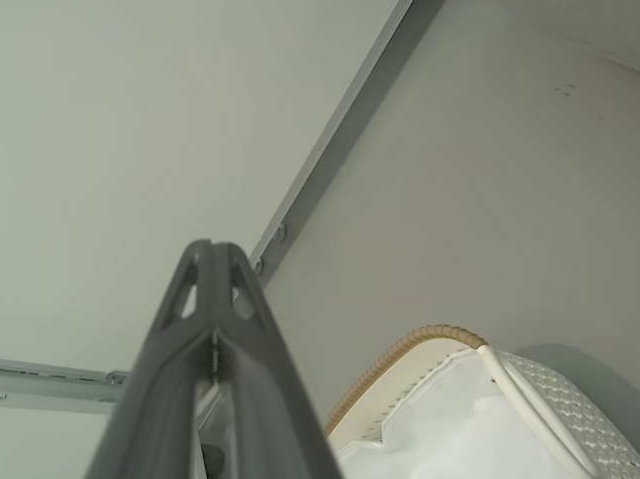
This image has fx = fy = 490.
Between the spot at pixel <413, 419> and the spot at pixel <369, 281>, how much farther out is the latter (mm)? 216 millimetres.
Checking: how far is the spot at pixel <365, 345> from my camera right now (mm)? 739 millimetres.
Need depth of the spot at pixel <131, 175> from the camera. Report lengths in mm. 718 millimetres.
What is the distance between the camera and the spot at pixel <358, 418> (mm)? 542 millimetres.
